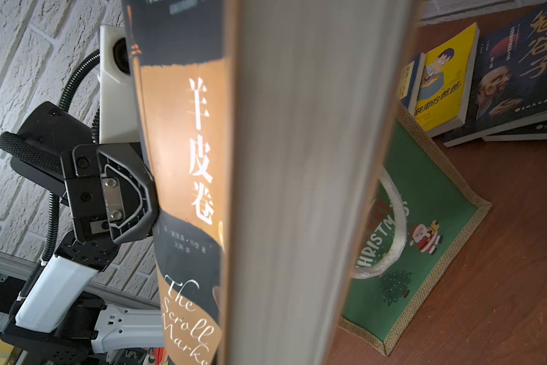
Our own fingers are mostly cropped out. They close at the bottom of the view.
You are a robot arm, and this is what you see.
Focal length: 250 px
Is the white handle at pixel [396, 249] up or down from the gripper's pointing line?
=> down
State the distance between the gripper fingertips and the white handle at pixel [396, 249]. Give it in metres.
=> 0.278 m
